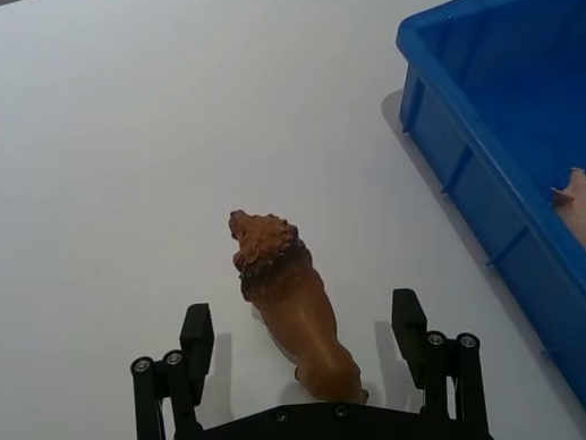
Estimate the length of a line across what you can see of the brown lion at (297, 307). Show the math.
True size ≈ 2.6 cm
Edge pixels: (265, 321), (326, 295)
Apparent size = sqrt((326 - 265)^2 + (321 - 295)^2) = 66 px
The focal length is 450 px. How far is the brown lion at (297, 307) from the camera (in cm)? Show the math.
Depth = focal length * true size / apparent size = 450 * 2.6 / 66 = 17.7 cm
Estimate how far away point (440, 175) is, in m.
0.254
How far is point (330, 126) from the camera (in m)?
0.280
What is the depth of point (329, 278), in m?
0.233
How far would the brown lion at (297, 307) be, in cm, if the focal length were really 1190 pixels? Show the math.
Depth = focal length * true size / apparent size = 1190 * 2.6 / 66 = 46.9 cm
